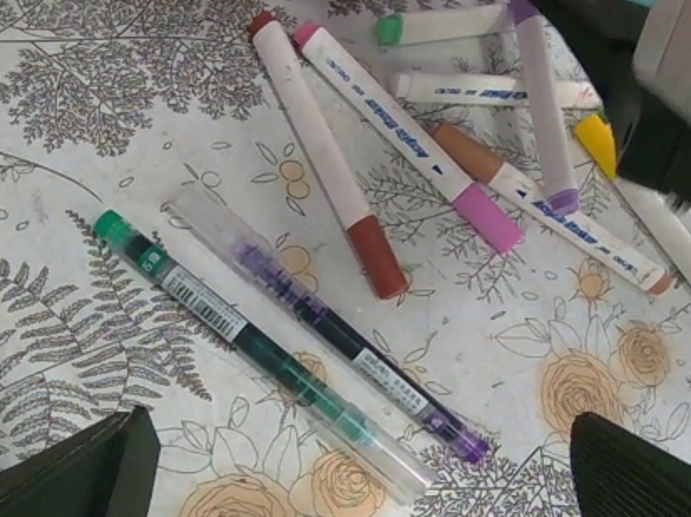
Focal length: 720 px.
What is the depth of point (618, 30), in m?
0.23
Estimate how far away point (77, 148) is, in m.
0.25
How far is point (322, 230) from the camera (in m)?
0.27
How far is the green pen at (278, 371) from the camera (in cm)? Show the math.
Real size ~ 14.1 cm
Edge pixels: (97, 219), (422, 491)
Apparent size = sqrt((422 - 97)**2 + (491 - 219)**2) = 424 px
Depth = focal length * real size / apparent size = 720 * 14.1 / 424 = 23.9 cm
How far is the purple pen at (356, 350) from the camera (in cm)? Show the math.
Real size ~ 14.0 cm
Edge pixels: (182, 196), (480, 460)
Apparent size = sqrt((480 - 182)**2 + (460 - 196)**2) = 398 px
Depth = focal length * real size / apparent size = 720 * 14.0 / 398 = 25.3 cm
